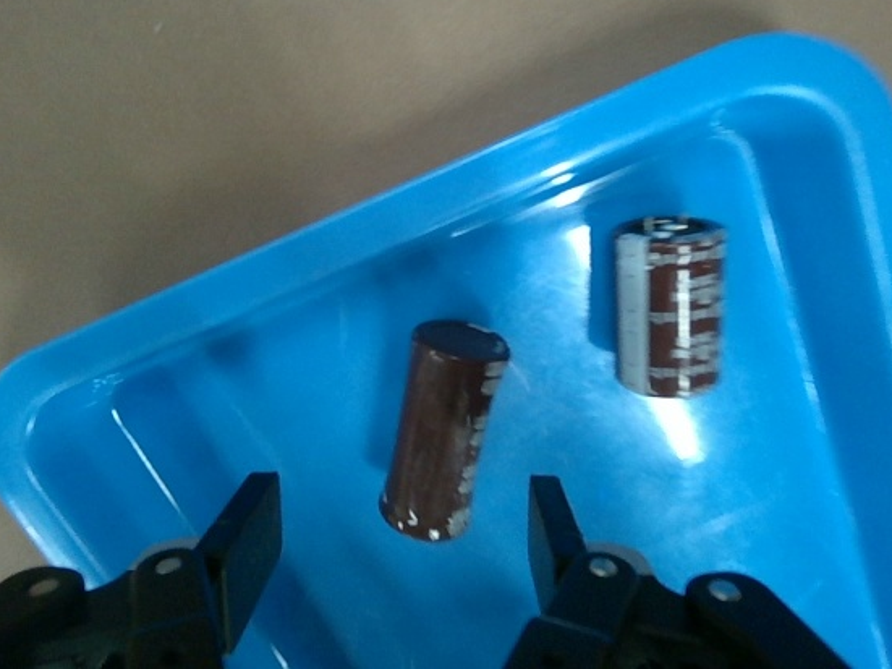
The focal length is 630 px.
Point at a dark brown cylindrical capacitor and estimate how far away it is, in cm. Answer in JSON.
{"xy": [460, 360], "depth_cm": 16.9}
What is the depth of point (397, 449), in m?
0.185
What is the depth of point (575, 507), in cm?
21.8
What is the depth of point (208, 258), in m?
0.191
